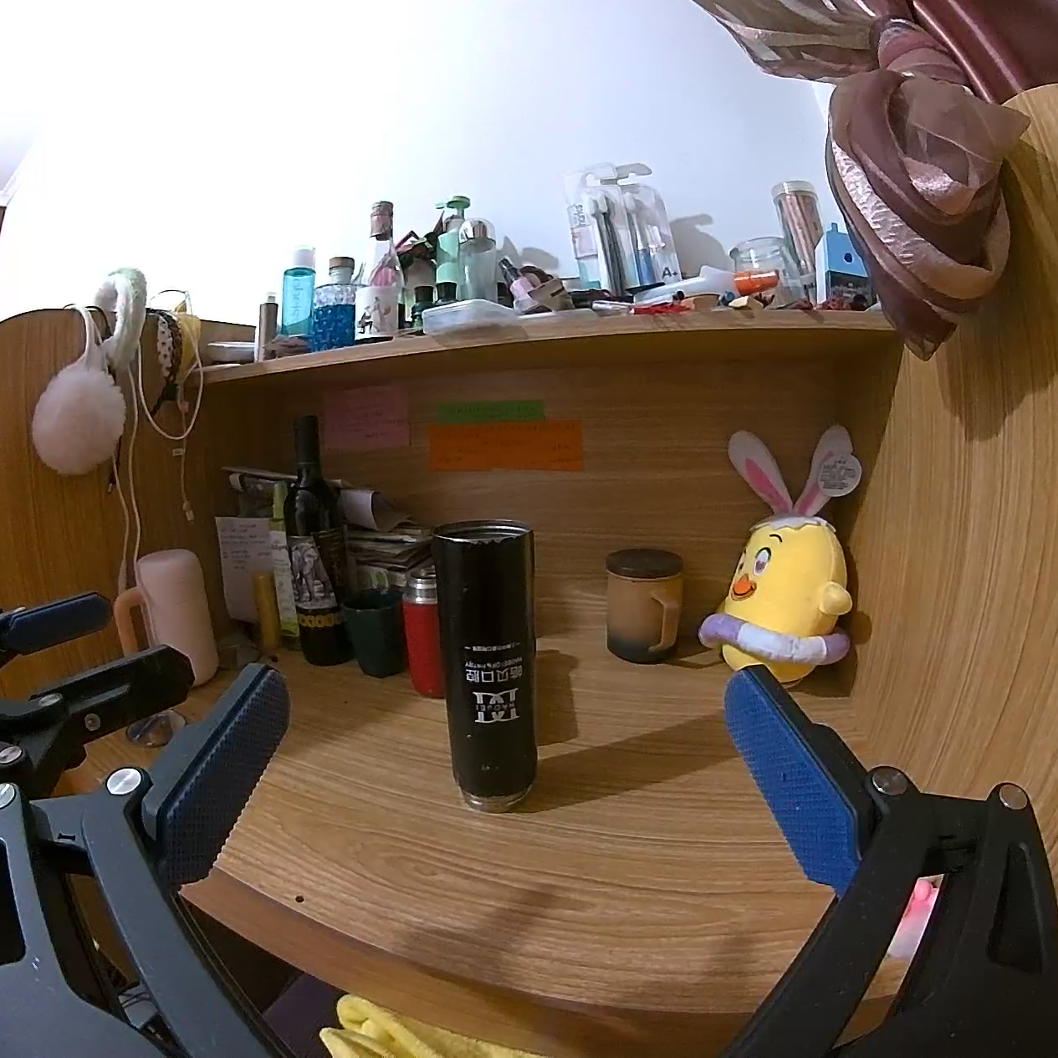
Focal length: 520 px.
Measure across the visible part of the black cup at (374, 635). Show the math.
Actual span ≈ 10.1 cm
Opposite edges: (371, 590), (377, 676)
Span in pixels = √((377 - 371)² + (676 - 590)²) = 86 px
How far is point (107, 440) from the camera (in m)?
0.418
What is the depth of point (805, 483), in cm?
54.9
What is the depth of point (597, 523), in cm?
65.0
